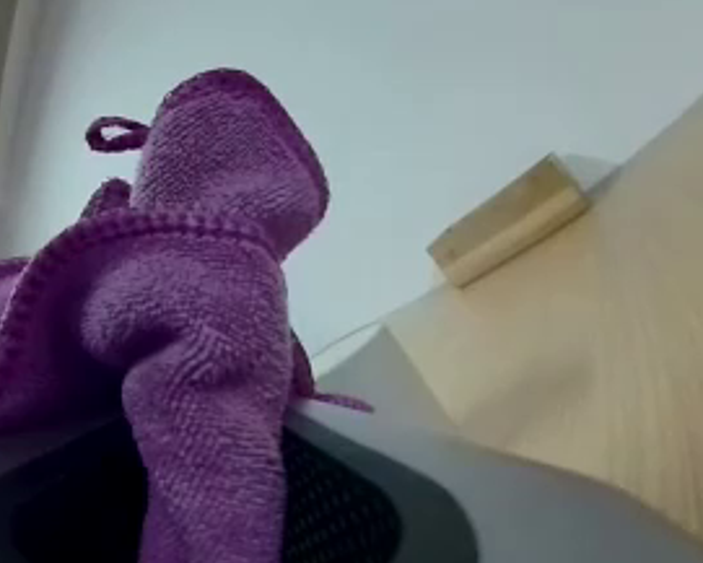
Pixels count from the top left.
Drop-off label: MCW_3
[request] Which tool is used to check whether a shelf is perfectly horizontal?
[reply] A spirit level
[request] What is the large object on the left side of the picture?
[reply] It is a purple cloth with a stitched edge and a small hanging loop.
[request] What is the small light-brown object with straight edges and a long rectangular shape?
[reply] It is a rectangular block that looks wooden.
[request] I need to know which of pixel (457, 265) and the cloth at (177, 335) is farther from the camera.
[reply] Pixel (457, 265)
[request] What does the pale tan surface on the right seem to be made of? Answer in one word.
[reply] Wood
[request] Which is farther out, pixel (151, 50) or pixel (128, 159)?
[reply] Pixel (128, 159)
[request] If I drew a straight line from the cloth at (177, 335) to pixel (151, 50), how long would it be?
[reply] 1160 millimeters
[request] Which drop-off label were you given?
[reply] MCW_3
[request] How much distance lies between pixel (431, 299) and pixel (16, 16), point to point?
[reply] 1846 millimeters
